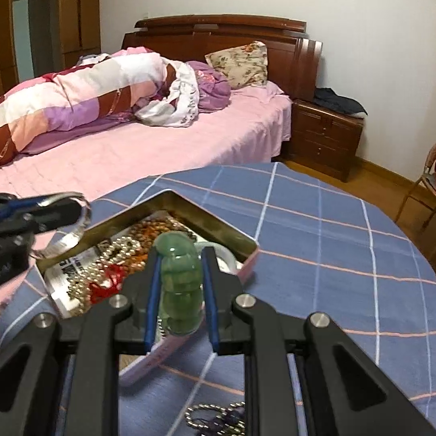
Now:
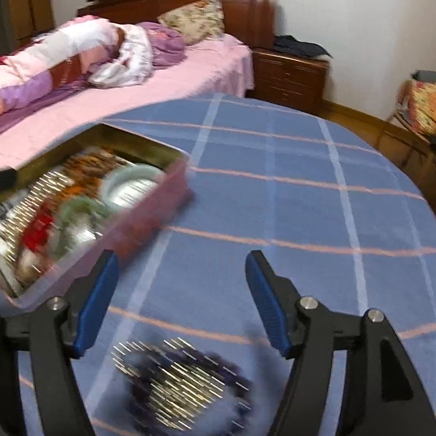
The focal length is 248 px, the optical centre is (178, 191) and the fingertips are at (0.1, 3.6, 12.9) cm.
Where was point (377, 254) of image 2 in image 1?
[392, 335]
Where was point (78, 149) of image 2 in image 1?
[147, 212]
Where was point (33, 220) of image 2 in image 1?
[102, 281]
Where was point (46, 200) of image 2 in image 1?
[115, 262]
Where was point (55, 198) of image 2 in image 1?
[124, 262]
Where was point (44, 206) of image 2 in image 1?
[113, 268]
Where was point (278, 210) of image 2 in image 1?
[321, 295]
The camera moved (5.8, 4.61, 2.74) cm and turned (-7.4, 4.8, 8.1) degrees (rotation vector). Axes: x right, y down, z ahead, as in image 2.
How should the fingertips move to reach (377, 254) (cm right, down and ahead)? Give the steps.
Same point in image 1: (392, 335)
Lens distortion: too large to triangulate
Depth by eye ≈ 17.4 cm
Right of the camera ≈ 19.1 cm
Down from the camera ≈ 6.0 cm
Offset = (right, down, depth) - fingertips = (19.1, 6.0, 17.4) - (0.1, 3.6, 12.9) = (19.0, 2.4, 4.5) cm
Between the fingers? no
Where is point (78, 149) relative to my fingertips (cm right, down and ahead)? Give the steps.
Same point in image 1: (147, 212)
Lens distortion: too large to triangulate
Depth by eye ≈ 29.0 cm
Right of the camera ≈ -12.6 cm
Down from the camera ≈ -5.3 cm
Offset = (right, down, depth) - fingertips = (-12.6, -5.3, 29.0) - (0.1, 3.6, 12.9) = (-12.7, -8.9, 16.1) cm
Between the fingers? no
